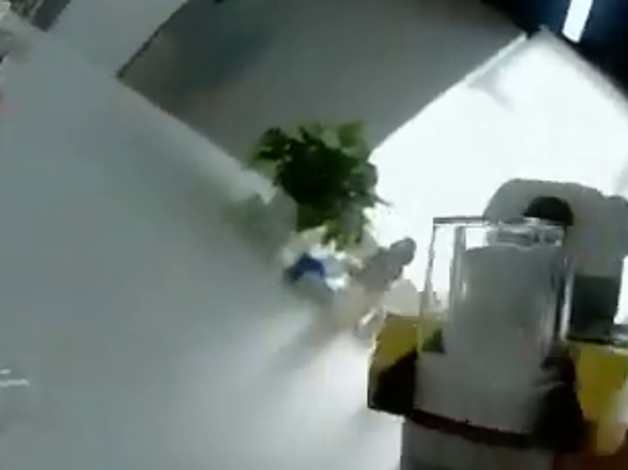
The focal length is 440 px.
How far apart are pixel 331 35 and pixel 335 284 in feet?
7.273

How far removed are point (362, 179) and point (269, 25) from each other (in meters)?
2.255

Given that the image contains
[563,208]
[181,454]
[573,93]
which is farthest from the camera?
[573,93]

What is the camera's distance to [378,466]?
57.1 centimetres

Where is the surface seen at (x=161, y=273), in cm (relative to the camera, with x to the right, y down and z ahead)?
(-21.0, 4.4, 56.4)

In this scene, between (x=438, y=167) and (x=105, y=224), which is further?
(x=438, y=167)

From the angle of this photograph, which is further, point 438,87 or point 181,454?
point 438,87

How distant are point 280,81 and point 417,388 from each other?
289.9 centimetres

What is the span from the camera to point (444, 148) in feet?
7.895

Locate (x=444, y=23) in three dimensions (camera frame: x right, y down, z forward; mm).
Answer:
(745, -1423, 2555)

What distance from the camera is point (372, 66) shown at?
103.32 inches

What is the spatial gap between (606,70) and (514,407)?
9.712 ft

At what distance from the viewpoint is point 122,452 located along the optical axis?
0.285 metres

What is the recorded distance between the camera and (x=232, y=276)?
761 mm

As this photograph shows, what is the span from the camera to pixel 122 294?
1.495 ft

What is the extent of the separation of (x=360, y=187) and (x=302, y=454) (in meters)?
0.797

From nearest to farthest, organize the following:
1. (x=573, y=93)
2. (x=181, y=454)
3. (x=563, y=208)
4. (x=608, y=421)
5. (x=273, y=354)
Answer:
(x=608, y=421) → (x=563, y=208) → (x=181, y=454) → (x=273, y=354) → (x=573, y=93)

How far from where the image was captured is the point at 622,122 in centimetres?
209.3

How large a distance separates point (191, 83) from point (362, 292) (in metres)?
2.528

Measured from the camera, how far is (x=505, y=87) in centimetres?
236.4

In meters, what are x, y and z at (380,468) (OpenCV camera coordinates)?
(0.082, 0.341, 0.570)

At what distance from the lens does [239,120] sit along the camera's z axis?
280.7cm

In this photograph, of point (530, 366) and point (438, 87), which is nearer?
point (530, 366)
